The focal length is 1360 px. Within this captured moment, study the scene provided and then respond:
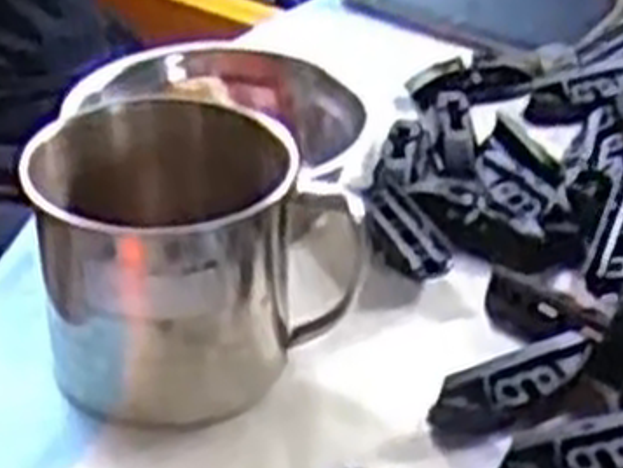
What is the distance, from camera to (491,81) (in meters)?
0.718

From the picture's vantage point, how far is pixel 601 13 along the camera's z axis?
0.771 metres

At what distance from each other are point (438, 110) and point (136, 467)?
0.937 feet

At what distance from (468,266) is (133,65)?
18.6 centimetres

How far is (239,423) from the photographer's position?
495mm

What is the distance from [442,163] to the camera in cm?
64.8

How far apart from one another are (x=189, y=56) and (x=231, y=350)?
0.680 ft

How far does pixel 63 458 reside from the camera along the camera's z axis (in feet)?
1.596

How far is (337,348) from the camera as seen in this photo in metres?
0.531

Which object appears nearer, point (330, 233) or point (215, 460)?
point (215, 460)

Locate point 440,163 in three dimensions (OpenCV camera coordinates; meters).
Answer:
(0.062, -0.034, 0.648)

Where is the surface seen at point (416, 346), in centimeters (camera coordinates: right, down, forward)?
(4.2, 4.5, 54.0)

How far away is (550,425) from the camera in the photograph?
1.568 feet

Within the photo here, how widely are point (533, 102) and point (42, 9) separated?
1.940 feet

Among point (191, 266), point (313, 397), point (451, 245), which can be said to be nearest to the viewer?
point (191, 266)

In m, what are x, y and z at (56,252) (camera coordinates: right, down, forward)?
(-0.087, 0.006, 0.469)

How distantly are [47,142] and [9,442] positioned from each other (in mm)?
109

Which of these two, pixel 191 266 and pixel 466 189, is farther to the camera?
pixel 466 189

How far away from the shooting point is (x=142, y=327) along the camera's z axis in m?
0.479

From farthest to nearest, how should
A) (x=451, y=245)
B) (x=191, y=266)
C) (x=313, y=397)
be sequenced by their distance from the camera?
(x=451, y=245) → (x=313, y=397) → (x=191, y=266)

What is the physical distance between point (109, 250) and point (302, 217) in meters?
0.163

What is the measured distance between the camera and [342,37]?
790 mm

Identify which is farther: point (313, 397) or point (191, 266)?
point (313, 397)
